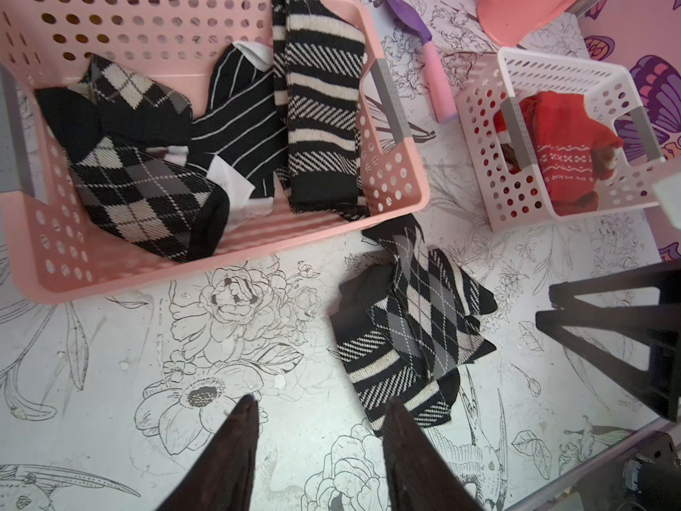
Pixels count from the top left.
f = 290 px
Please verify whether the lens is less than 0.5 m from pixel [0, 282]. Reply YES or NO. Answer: YES
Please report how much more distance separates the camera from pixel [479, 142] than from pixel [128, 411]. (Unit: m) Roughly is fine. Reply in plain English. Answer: The camera's distance to pixel [479, 142] is greater than its distance to pixel [128, 411] by 0.19 m.
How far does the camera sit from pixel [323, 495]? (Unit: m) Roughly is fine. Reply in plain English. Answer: In camera coordinates, pixel [323, 495] has a depth of 0.26 m.
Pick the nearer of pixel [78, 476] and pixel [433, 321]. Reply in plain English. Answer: Comparing pixel [78, 476] with pixel [433, 321], the nearer to the camera is pixel [78, 476].
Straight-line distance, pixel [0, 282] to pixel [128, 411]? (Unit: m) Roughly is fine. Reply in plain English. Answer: The estimated distance from pixel [128, 411] to pixel [0, 282] is 0.13 m.
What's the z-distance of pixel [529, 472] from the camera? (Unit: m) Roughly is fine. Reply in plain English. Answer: The scene depth at pixel [529, 472] is 0.35 m.
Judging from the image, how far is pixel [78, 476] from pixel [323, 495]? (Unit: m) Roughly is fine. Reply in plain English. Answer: From pixel [78, 476] to pixel [323, 495] it is 0.19 m.
